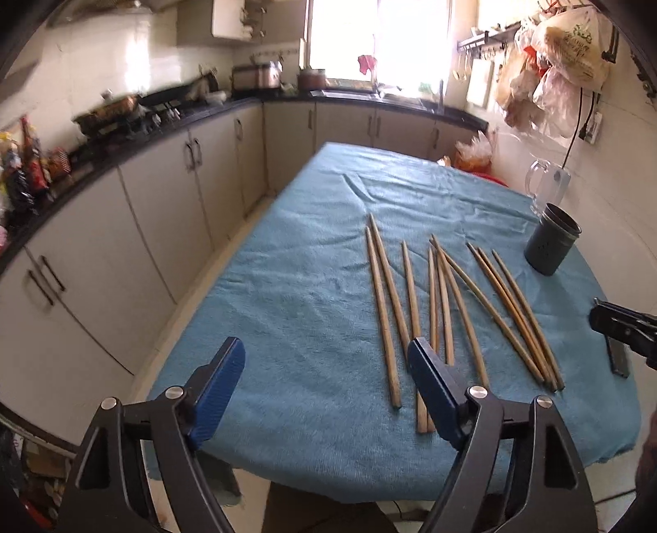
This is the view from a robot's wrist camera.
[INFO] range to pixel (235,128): 1.136 m
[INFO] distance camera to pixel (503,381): 0.182 m
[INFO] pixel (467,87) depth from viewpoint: 1.261 m
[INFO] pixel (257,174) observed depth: 1.574 m
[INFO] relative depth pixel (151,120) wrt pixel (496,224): 0.341 m
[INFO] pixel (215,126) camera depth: 0.961 m
